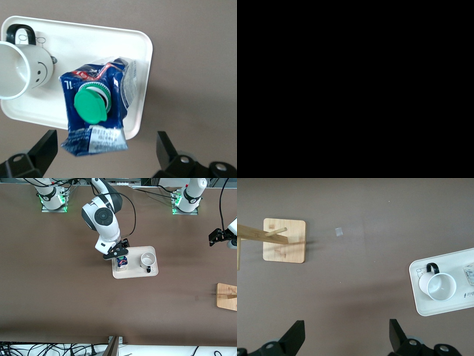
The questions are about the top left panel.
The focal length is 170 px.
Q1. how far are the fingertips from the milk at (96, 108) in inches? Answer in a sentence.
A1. Distance is 1.7 in.

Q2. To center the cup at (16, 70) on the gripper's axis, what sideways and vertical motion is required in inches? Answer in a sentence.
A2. Shift it 7.4 in to the left and 1.9 in up.

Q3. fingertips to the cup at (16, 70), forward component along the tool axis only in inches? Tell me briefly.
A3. 6.6 in forward.

